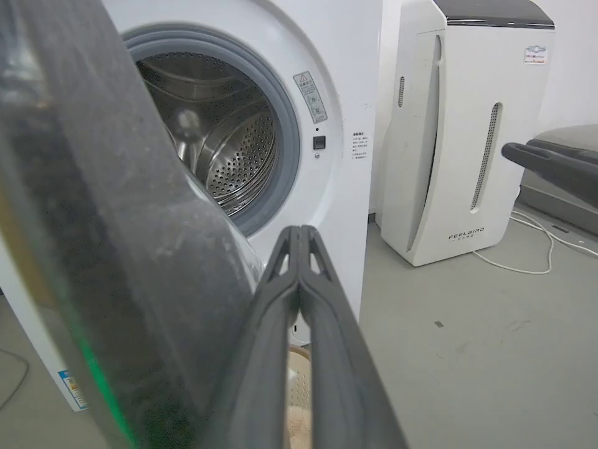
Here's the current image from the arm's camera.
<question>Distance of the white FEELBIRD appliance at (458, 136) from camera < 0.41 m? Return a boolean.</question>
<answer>False</answer>
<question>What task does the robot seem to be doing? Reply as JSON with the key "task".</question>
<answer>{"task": "possibly loading or unloading laundry"}</answer>
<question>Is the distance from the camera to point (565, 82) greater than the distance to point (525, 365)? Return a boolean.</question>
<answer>True</answer>
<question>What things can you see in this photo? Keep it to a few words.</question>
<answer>Washing machine, white upright appliance, basket, cables, gripper</answer>
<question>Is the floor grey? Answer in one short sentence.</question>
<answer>Yes, the floor is grey.</answer>
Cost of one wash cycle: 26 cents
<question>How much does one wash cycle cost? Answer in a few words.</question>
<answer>26 cents</answer>
